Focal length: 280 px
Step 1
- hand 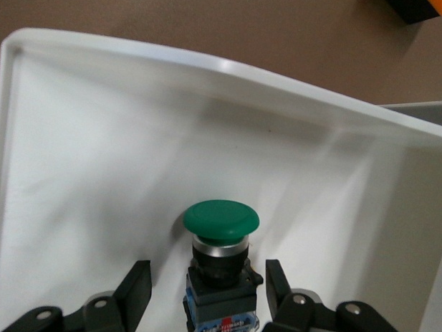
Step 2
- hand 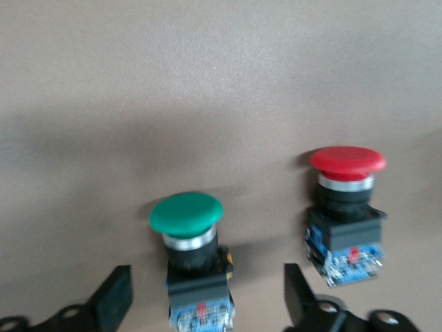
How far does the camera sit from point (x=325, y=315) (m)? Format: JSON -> {"answer_m": 0.099}
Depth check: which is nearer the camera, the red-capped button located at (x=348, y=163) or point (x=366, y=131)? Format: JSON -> {"answer": "red-capped button located at (x=348, y=163)"}
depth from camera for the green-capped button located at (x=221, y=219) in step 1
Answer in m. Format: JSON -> {"answer_m": 0.135}
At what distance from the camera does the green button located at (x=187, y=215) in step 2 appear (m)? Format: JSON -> {"answer_m": 0.138}
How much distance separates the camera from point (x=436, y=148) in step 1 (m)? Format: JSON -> {"answer_m": 0.150}
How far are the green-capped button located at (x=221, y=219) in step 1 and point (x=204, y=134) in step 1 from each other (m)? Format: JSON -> {"answer_m": 0.046}
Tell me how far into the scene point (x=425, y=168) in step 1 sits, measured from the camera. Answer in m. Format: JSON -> {"answer_m": 0.157}
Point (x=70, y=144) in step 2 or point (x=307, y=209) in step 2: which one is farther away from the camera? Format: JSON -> {"answer": "point (x=307, y=209) in step 2"}
